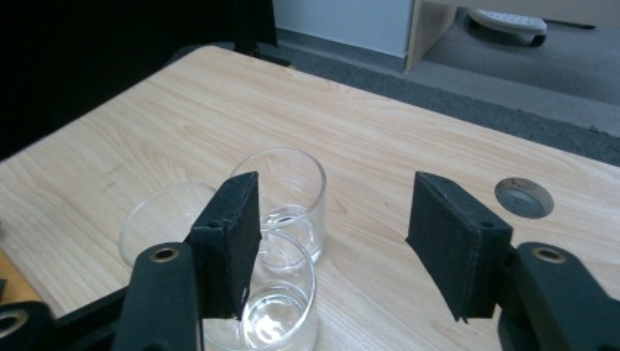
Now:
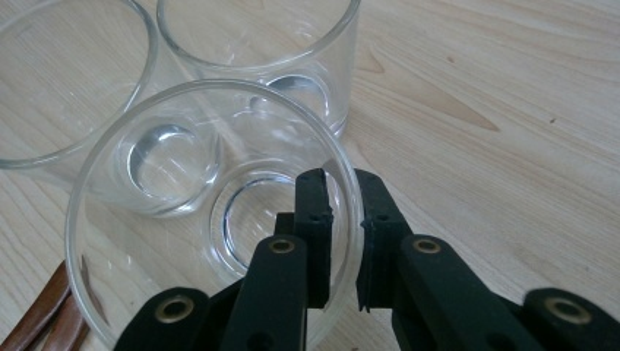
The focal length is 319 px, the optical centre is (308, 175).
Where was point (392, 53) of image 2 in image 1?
[351, 200]
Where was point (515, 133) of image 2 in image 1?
hidden
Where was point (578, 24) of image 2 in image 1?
[458, 182]
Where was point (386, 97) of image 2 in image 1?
[349, 228]
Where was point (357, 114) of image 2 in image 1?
[331, 240]
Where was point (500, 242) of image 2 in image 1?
[423, 318]
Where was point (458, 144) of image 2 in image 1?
[394, 257]
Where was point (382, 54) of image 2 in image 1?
[345, 201]
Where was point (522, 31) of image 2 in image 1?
hidden
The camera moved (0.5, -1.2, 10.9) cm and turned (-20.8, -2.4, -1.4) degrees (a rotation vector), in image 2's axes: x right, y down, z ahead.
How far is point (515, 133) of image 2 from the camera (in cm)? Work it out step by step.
Match in image 1: hidden, so can't triangulate
Estimated depth: about 16.8 cm
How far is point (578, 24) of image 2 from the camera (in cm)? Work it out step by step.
Match in image 1: (458, 182)
Lens distortion: small
Without the rotation = (458, 182) rotated by (20.8, 2.4, 1.4) degrees = (486, 65)
Parallax in x = 486 - 578 = -92 px
Pixels from centre = 486 - 308 = 178 px
Depth = (focal length * move right - pixels from centre * move ahead) / parallax = (319 * 0.5 - 178 * 10.9) / (-92) = (159.5 - 1940.2) / (-92) = -1780.7 / (-92) = 19.4 cm
